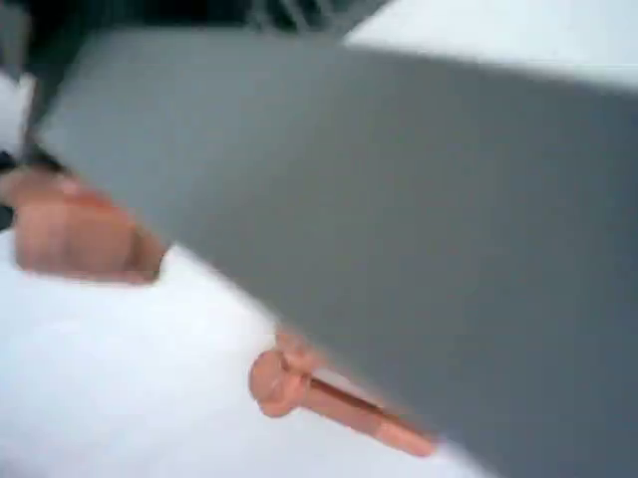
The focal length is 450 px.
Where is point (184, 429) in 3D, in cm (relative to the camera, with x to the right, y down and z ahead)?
(-5.8, 9.0, 20.7)

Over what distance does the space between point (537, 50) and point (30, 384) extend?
1.161 ft

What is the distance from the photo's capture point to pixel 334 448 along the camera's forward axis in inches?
7.61

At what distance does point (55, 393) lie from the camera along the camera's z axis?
22.8 cm

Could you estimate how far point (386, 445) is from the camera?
0.191 metres

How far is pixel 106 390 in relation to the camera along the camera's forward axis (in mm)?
226

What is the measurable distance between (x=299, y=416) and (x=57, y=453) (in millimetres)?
112

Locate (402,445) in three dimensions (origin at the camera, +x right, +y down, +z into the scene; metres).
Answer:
(0.036, 0.087, 0.184)

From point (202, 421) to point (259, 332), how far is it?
0.051 meters

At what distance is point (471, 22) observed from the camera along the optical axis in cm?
30.0

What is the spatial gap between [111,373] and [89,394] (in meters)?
0.013

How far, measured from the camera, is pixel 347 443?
0.194m

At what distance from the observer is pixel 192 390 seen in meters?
0.220

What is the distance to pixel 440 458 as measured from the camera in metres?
0.185
